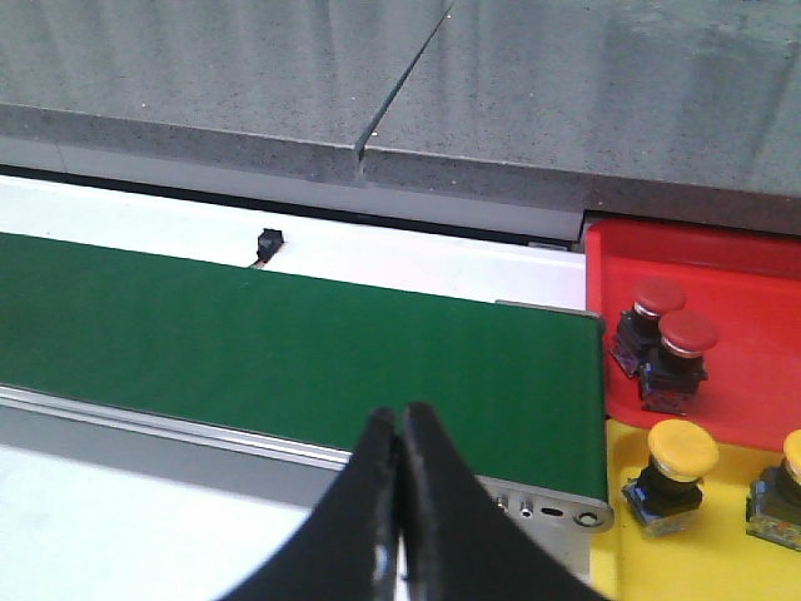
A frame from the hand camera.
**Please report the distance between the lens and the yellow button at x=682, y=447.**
35.0 cm

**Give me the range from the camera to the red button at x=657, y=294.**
44.9 cm

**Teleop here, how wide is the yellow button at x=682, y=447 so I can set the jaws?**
3.6 cm

